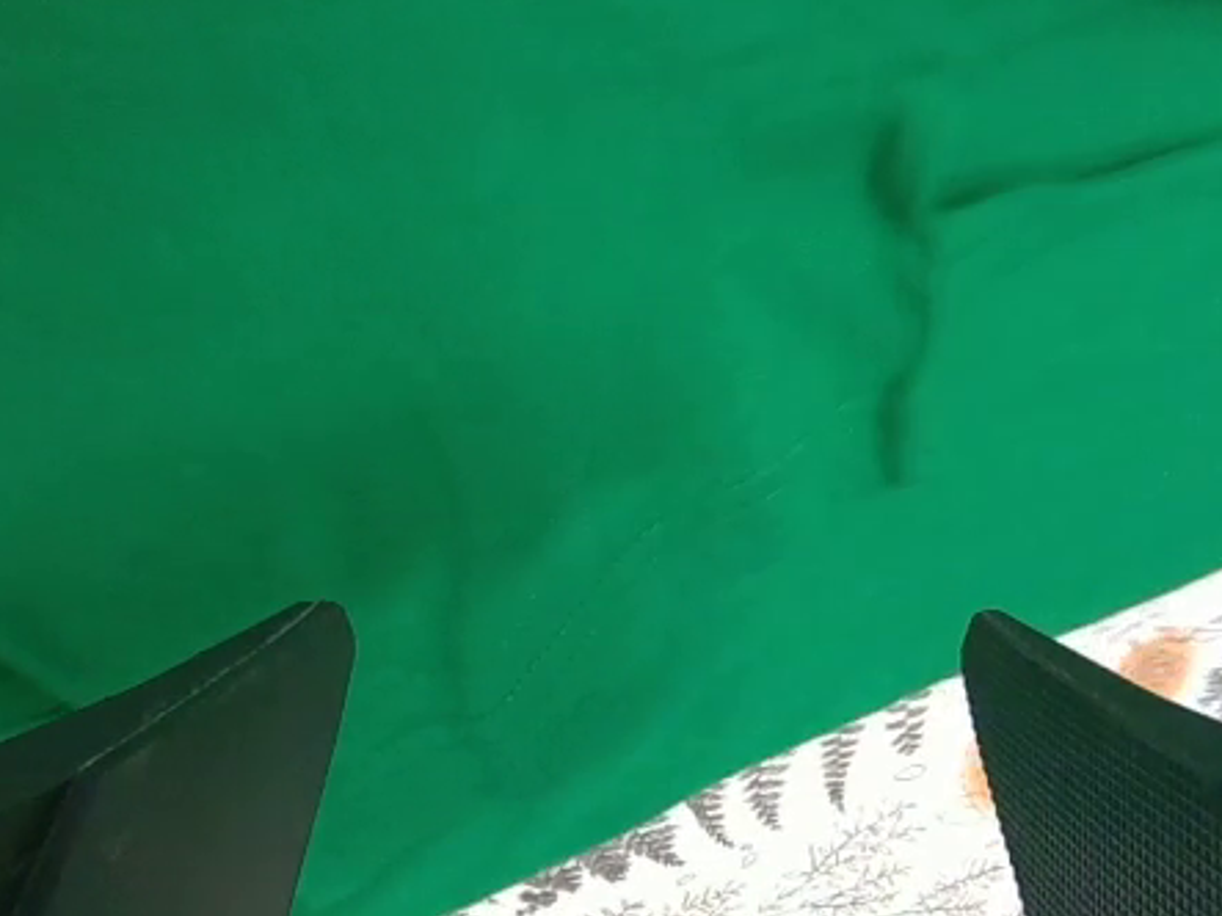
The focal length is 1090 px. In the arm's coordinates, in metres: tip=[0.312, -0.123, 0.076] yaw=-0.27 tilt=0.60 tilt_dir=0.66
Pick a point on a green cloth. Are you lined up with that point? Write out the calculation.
Green cloth: pixel (668, 271)
Where the gripper would land if lowered vertically: (536, 488)
Offset right in the picture ≈ 0.026 m
Offset up in the picture ≈ 0.037 m
Picture right, in the arm's axes = (cos(yaw), sin(yaw)) = (cos(-0.27), sin(-0.27)) = (0.964, -0.267)
Picture up, in the arm's axes = (-sin(yaw), cos(yaw)) = (0.267, 0.964)
Move = offset right * picture right + offset up * picture up = 0.026 * (0.964, -0.267) + 0.037 * (0.267, 0.964) = (0.035, 0.029) m
Goal = tip + move = (0.312, -0.123) + (0.035, 0.029) = (0.347, -0.094) m
Distance to move = sqrt(0.035^2 + 0.029^2) = 0.045 m
Lined up (within 0.02 m)? 0.045 >= 0.02, so no
